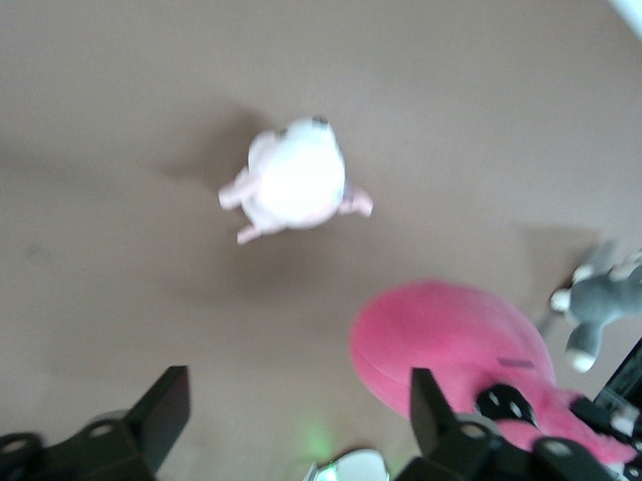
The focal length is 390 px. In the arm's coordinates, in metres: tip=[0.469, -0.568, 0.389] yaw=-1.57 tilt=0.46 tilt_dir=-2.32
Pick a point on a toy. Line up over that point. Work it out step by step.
Toy: pixel (293, 185)
Where the gripper would land: (212, 185)
Gap right in the picture: about 0.065 m
Gap up in the picture: about 0.029 m
Picture right, in the arm's axes = (cos(yaw), sin(yaw)) = (cos(-1.57), sin(-1.57)) = (0.001, -1.000)
Picture up, in the arm's axes = (-sin(yaw), cos(yaw)) = (1.000, 0.001)
Move = gap right * picture right + gap up * picture up = 0.065 * (0.001, -1.000) + 0.029 * (1.000, 0.001) = (0.029, -0.065) m
Goal = tip + move = (0.469, -0.568) + (0.029, -0.065) = (0.498, -0.633) m
Distance to move = sqrt(0.029^2 + (-0.065)^2) = 0.071 m
Already lined up (within 0.02 m)? 0.071 >= 0.02, so no
